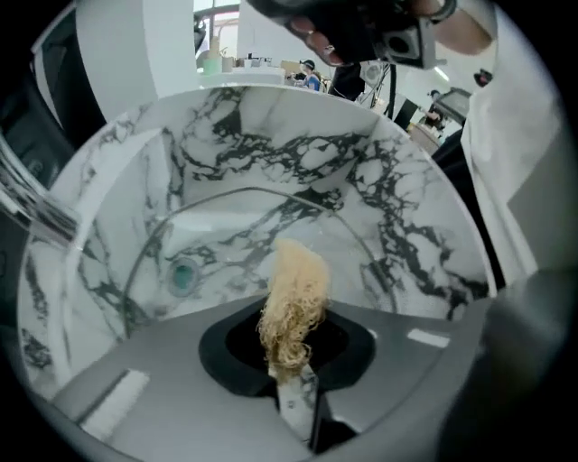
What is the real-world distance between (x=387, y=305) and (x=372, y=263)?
6.0 centimetres

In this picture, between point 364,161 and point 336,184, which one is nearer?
point 364,161

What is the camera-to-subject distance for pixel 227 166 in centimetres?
23.0

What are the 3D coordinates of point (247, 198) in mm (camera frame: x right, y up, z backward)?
(-70, 57, -243)

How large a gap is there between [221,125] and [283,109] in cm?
9.3

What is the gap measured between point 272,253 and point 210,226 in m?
0.114

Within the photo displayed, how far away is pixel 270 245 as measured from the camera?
20.6cm

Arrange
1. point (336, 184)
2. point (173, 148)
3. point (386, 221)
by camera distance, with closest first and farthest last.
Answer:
point (386, 221)
point (173, 148)
point (336, 184)

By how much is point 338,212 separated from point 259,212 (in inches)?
5.72

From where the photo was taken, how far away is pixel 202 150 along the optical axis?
196mm

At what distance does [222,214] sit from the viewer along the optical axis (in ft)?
0.735

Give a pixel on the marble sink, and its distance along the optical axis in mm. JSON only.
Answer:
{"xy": [397, 208], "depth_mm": 131}

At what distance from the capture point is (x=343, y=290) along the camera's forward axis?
180 millimetres

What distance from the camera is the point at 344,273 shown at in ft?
0.629

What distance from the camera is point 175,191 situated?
0.199 metres

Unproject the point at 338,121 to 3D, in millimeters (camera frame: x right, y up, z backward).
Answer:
(75, 154, -158)

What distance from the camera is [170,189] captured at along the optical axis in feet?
0.602

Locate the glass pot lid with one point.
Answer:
[237, 197]

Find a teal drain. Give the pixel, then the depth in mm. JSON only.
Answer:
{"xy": [183, 278], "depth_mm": 169}

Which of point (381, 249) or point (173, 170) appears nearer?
point (381, 249)
